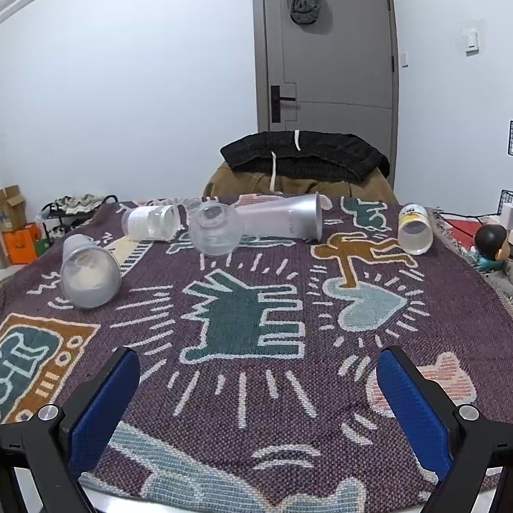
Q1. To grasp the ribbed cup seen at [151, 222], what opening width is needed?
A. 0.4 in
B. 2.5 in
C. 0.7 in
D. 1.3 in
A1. B

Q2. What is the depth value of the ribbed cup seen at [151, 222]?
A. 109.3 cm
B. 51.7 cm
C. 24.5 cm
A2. B

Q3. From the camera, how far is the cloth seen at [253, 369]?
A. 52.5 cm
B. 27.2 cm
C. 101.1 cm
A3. B

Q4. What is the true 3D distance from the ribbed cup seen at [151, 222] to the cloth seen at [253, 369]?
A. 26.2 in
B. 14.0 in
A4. B

